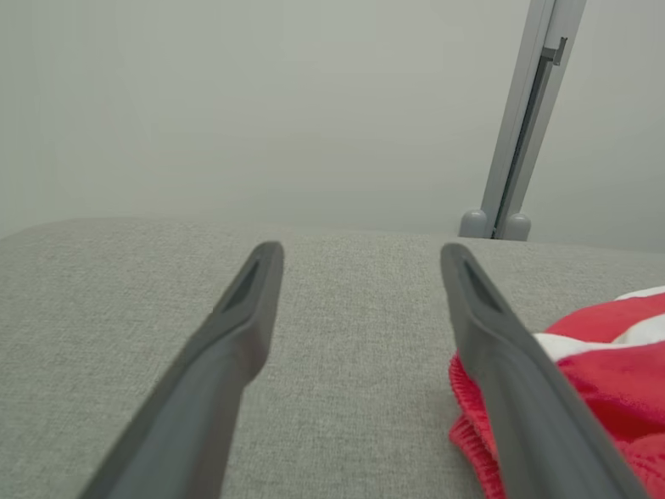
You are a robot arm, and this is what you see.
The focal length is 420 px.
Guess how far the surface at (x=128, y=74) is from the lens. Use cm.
60.7

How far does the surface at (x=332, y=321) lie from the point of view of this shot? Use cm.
26.0

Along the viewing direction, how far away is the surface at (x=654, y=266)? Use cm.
32.0

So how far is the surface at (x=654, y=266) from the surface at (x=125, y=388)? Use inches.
15.2

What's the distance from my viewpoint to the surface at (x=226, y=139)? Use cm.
64.3

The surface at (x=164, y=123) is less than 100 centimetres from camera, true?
Yep

